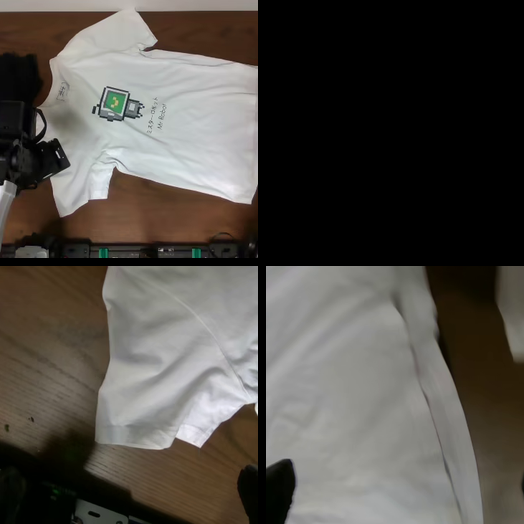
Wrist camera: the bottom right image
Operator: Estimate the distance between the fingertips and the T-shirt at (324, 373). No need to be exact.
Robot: 22cm
